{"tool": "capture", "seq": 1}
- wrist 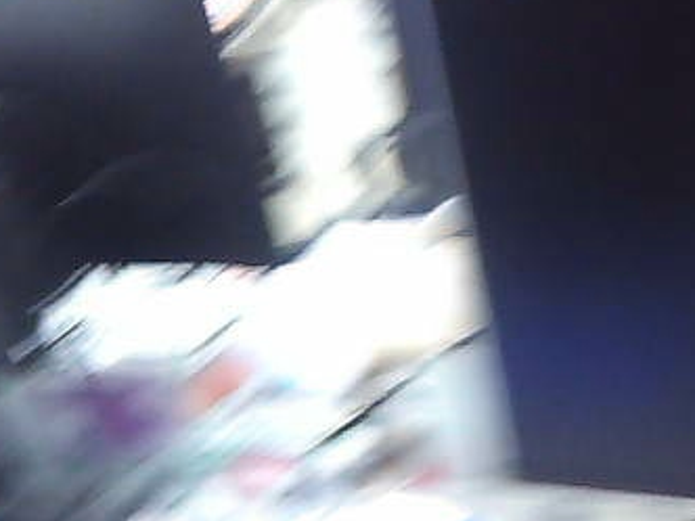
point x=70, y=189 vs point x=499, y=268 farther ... point x=70, y=189
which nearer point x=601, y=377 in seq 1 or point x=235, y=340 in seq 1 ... point x=601, y=377 in seq 1
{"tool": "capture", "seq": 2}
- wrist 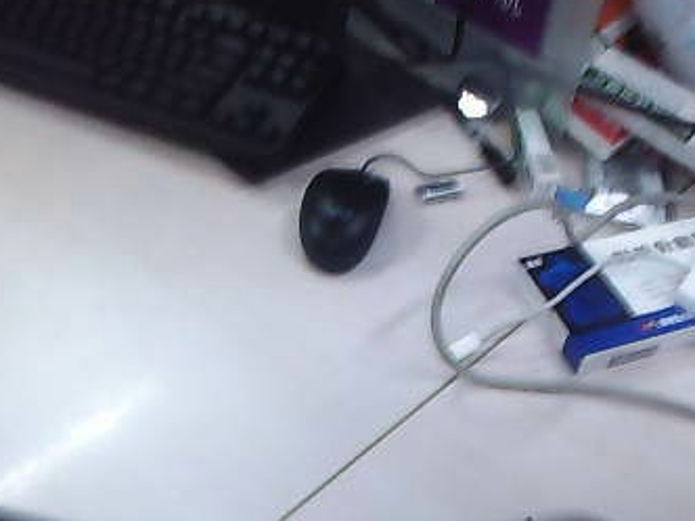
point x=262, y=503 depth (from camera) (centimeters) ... 55
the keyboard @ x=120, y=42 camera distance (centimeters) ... 80
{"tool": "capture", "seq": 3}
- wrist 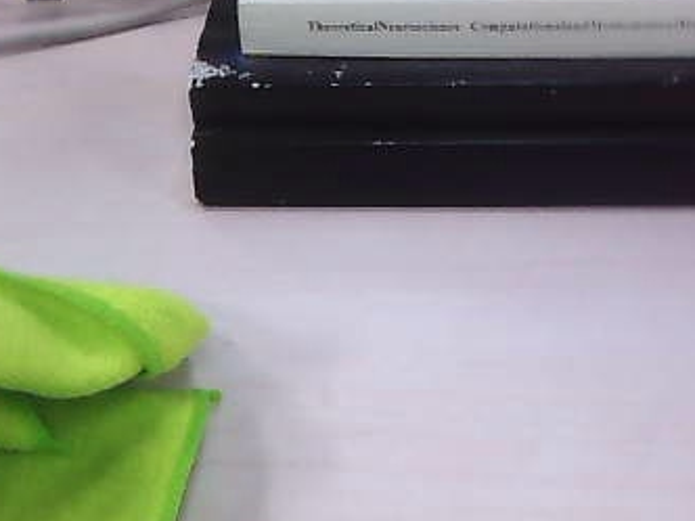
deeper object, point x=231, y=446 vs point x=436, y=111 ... point x=436, y=111
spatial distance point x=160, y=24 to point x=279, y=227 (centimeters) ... 22
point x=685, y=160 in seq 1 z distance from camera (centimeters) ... 40
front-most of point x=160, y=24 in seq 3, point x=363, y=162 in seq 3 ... point x=363, y=162 in seq 3
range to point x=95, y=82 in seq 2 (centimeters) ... 77
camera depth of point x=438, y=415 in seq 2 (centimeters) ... 60
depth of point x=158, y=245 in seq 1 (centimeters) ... 88
